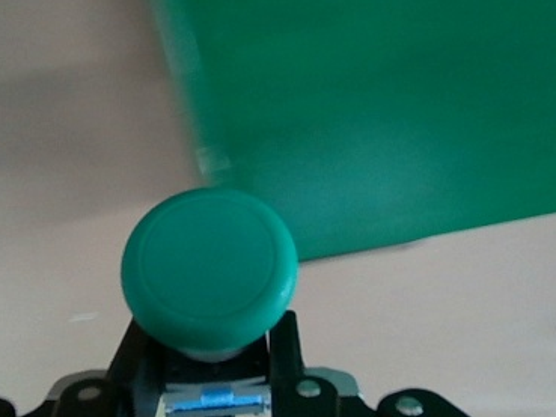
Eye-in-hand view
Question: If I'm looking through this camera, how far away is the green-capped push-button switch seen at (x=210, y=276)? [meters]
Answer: 0.119

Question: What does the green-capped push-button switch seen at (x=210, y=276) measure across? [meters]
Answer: 0.036

